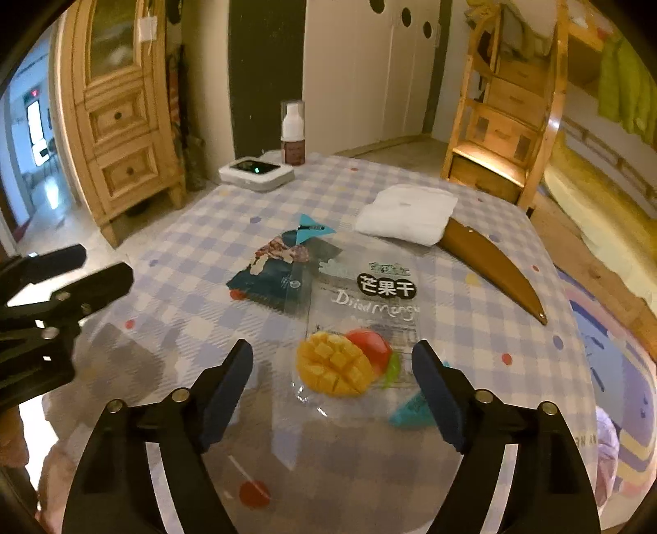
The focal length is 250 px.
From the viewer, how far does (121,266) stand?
96 millimetres

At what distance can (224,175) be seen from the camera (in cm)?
28.0

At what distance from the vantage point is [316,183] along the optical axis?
286 millimetres

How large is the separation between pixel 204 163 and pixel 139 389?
4.317ft

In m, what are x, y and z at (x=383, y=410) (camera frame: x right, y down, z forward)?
(0.027, 0.068, 0.117)

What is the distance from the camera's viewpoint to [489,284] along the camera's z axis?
18.6cm

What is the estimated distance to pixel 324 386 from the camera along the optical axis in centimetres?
11.6

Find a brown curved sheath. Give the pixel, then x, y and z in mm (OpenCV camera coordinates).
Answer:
[492, 267], at (138, -11, 187)

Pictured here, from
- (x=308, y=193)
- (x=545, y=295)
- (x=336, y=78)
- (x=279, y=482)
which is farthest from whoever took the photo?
(x=336, y=78)

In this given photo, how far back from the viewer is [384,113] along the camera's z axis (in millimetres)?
1461

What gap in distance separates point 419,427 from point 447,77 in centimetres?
279.8

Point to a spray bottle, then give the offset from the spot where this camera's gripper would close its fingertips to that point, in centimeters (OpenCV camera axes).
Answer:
(293, 134), offset (-5.0, -22.3, 15.5)

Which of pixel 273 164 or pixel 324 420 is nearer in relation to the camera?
pixel 324 420

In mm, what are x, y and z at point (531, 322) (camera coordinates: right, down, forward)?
(165, 35, 159)

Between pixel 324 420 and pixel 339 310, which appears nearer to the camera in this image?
pixel 324 420

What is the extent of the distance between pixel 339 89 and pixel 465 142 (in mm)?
760

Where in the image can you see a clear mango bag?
(361, 328)

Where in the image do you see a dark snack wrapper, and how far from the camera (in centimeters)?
[271, 271], 16.1 centimeters

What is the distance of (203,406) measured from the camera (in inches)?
2.58

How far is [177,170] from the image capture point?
34.21 inches

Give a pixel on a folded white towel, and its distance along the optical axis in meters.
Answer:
[406,213], 0.204 meters

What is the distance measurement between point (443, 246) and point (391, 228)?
5.1 centimetres
